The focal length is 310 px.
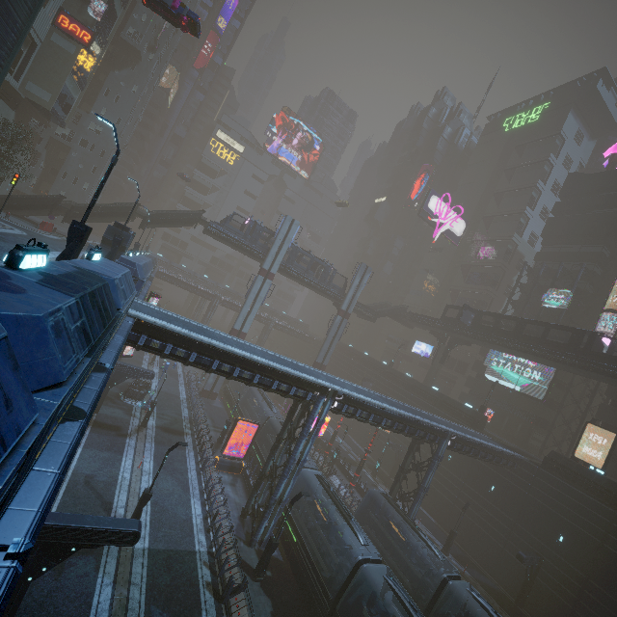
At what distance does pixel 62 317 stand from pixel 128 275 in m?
9.27

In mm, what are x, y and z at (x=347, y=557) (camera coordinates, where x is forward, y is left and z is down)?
(19141, -2422, 15462)

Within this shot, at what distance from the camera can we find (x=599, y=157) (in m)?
75.4

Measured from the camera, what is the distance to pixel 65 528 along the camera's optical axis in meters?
11.3

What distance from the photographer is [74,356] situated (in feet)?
15.5

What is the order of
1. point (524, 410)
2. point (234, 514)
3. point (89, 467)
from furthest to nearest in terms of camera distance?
point (524, 410), point (234, 514), point (89, 467)

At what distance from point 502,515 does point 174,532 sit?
3250 centimetres

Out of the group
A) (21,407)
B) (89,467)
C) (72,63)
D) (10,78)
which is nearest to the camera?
(21,407)

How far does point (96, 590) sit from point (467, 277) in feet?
237

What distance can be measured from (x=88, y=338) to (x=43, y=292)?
1.07 meters

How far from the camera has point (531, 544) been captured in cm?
2959

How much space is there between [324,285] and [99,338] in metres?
41.3

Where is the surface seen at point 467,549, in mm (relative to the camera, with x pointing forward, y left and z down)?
(33875, -17414, 26412)

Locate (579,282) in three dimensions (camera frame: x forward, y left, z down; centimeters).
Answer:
(4588, -4036, -380)

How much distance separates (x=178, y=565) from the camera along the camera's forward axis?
17.3m

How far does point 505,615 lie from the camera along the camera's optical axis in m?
26.2

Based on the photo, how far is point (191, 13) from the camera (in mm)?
23203

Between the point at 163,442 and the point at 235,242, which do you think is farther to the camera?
the point at 235,242

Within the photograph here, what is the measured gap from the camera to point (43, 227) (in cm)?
3105

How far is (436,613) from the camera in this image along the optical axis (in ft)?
61.6

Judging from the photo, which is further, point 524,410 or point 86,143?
point 86,143

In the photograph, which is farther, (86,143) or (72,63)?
(86,143)

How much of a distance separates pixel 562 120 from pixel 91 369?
292 ft
